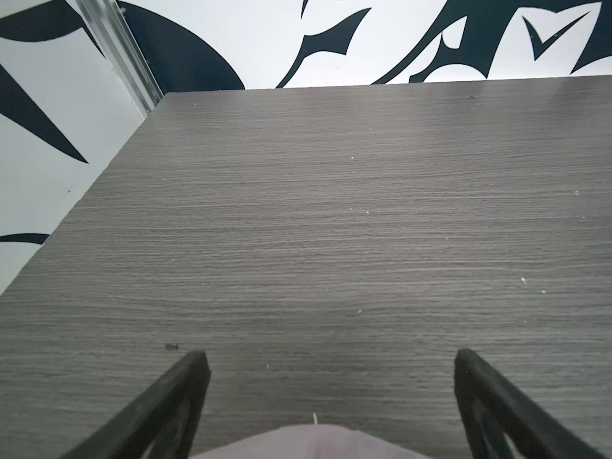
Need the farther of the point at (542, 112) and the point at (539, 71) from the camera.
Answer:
the point at (539, 71)
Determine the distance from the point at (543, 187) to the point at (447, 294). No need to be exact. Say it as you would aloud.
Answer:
one hundred forty-eight millimetres
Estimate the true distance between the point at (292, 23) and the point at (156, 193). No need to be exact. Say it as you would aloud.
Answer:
two hundred eighty millimetres
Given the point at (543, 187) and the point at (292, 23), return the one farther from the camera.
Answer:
the point at (292, 23)
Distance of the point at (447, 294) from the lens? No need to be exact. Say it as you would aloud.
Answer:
one hundred seventy millimetres
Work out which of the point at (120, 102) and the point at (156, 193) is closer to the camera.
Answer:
the point at (156, 193)
